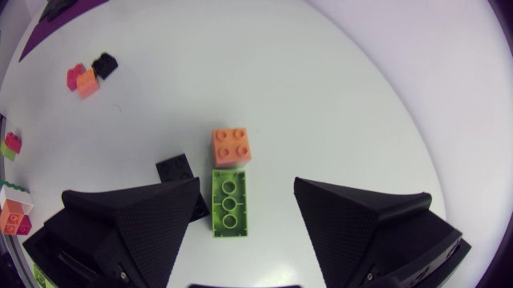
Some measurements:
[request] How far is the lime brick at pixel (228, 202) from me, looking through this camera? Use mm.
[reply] Around 158 mm.
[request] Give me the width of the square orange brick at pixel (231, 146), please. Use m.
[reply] Looks like 0.032 m.
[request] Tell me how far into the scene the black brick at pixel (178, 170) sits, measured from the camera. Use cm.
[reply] Depth: 15.9 cm.
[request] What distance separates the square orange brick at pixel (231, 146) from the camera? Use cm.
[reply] 15.9 cm, roughly.
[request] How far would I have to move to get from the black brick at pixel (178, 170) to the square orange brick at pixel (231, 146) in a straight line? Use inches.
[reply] Looks like 2.2 in.
